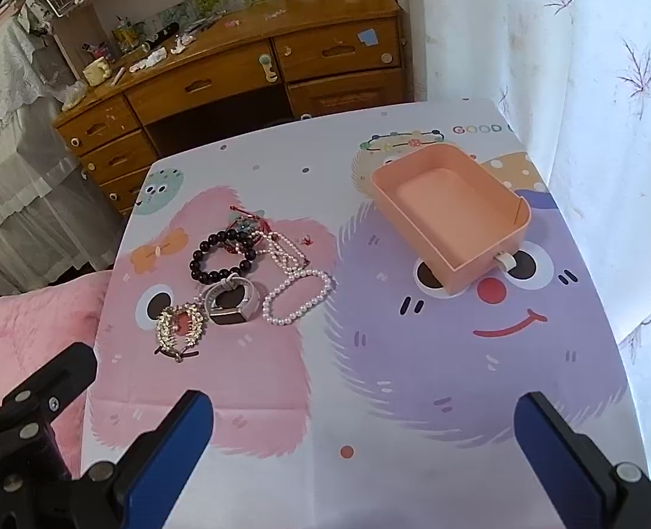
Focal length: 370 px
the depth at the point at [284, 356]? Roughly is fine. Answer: ~38 cm
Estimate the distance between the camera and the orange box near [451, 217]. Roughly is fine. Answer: ~43 cm
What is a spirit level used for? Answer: It is used to check whether a surface is perfectly horizontal or vertical.
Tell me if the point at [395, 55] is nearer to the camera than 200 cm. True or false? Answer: True
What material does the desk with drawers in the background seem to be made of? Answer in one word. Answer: Wood
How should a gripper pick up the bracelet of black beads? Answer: It should pinch the beads gently and lift slowly, so the bracelet doesn't snag on the other jewelry or snap.
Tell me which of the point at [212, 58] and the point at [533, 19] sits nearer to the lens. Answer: The point at [533, 19]
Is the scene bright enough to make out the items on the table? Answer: Yes, the scene is brightly lit and the items on the table are easy to see.
